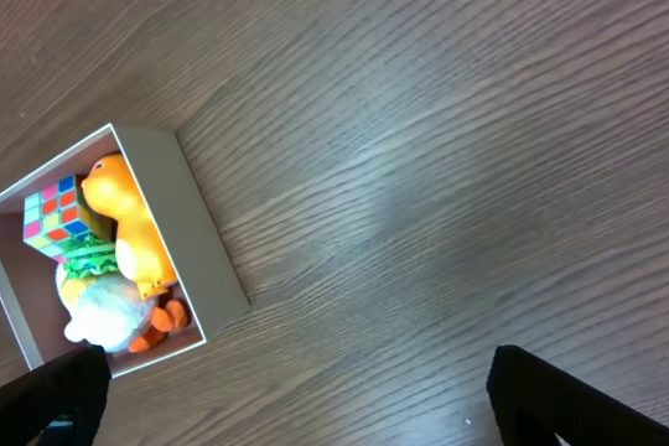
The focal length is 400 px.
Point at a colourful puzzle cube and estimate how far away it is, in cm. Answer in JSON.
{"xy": [61, 221], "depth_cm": 36.5}
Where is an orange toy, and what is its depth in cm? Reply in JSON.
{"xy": [113, 196], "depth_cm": 36.0}
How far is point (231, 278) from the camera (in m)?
0.390
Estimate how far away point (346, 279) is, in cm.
37.2
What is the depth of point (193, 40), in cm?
39.0
